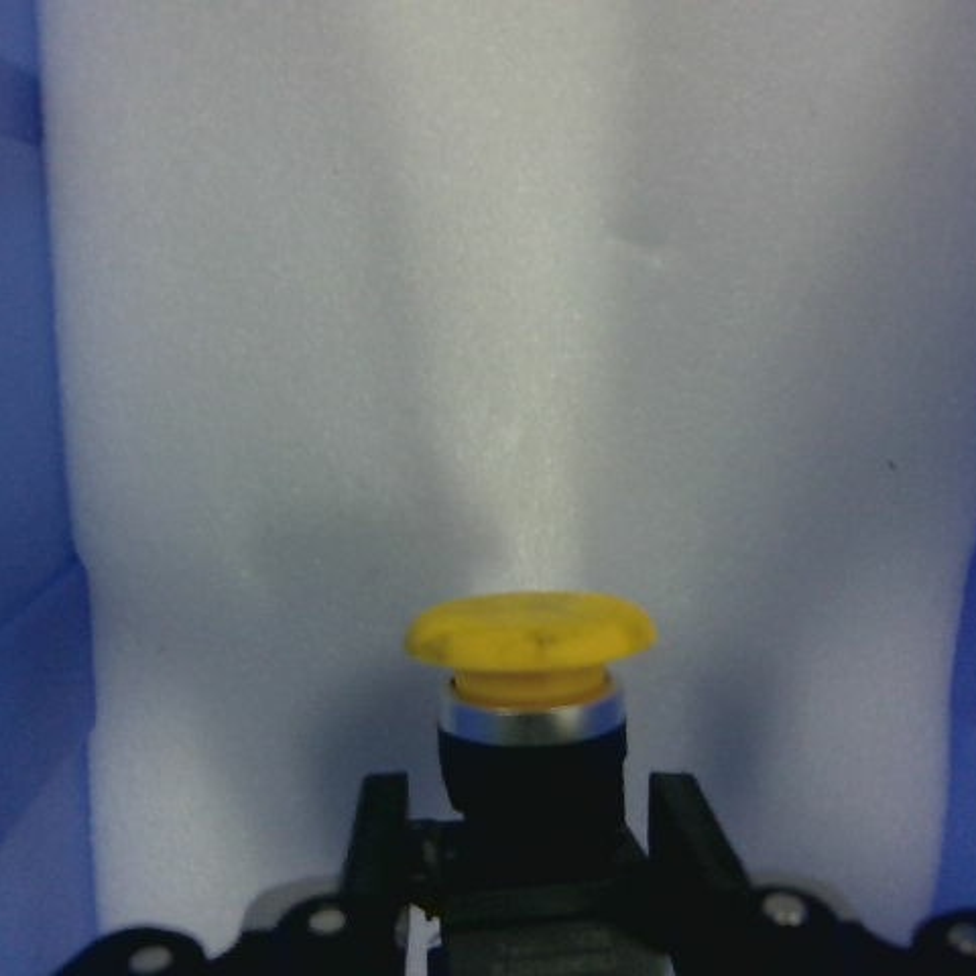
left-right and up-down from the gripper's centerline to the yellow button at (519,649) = 0.1 inches to the left, then 1.3 inches up
